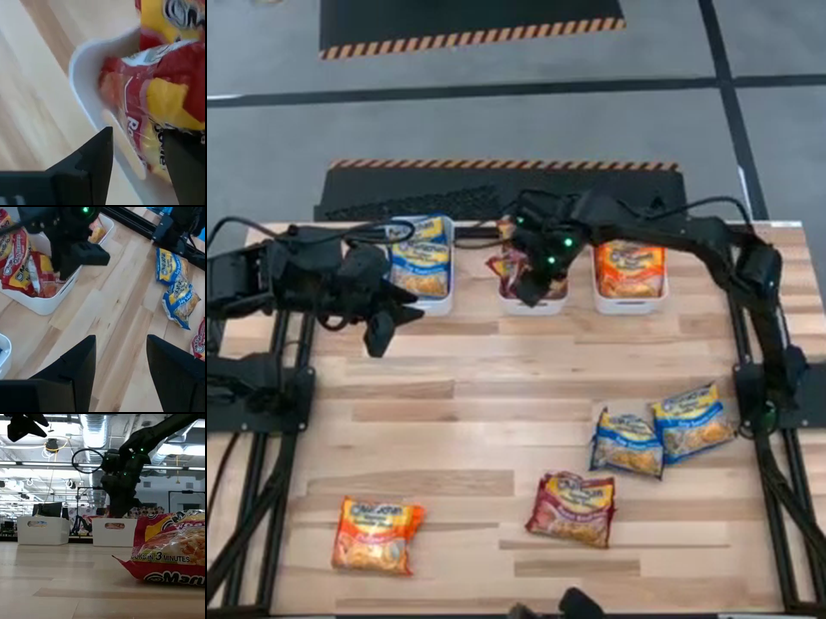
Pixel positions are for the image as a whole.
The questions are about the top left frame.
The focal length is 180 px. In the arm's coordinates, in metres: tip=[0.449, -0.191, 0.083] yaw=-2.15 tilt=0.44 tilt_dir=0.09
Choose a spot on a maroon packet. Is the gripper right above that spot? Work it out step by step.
Maroon packet: pixel (181, 114)
Spot straight below the gripper: (138, 134)
Offset right in the image ~ 0.023 m
Offset up in the image ~ 0.015 m
Image right, in the arm's axes = (cos(yaw), sin(yaw)) = (cos(-2.15), sin(-2.15)) = (-0.547, -0.837)
Image up, in the arm's axes = (-sin(yaw), cos(yaw)) = (0.837, -0.547)
Move = offset right * image right + offset up * image up = 0.023 * (-0.547, -0.837) + 0.015 * (0.837, -0.547) = (0.000, -0.027) m
Goal = tip + move = (0.449, -0.191) + (0.000, -0.027) = (0.449, -0.218) m
Length of the move = sqrt(0.000**2 + (-0.027)**2) = 0.027 m
Lined up (within 0.02 m)? 0.027 >= 0.02, so no
